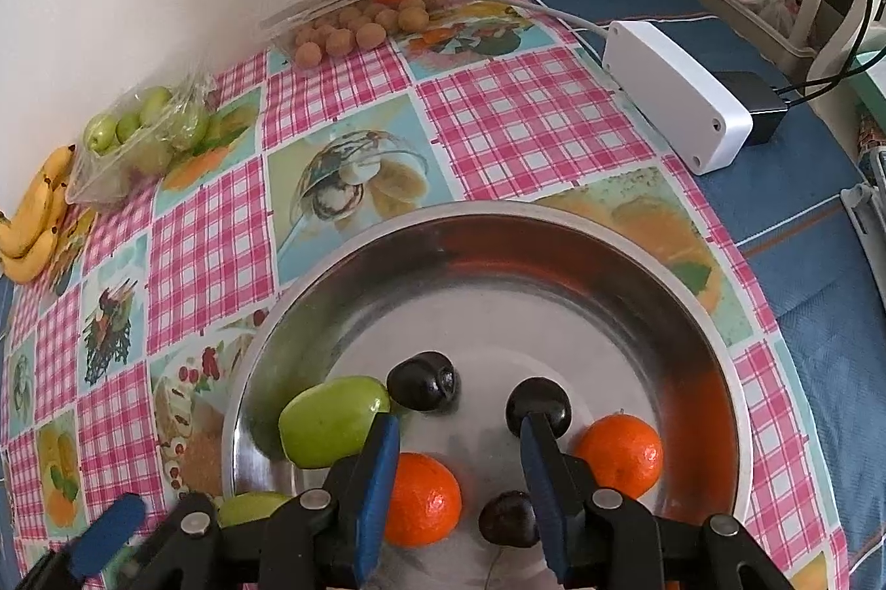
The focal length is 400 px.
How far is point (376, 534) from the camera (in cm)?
7.9
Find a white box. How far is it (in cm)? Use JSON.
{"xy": [675, 95], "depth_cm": 18.3}
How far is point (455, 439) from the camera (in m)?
0.178
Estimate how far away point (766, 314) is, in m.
0.168
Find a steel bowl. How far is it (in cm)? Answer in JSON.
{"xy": [737, 396], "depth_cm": 13.2}
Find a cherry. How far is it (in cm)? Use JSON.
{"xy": [423, 382], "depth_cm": 16.3}
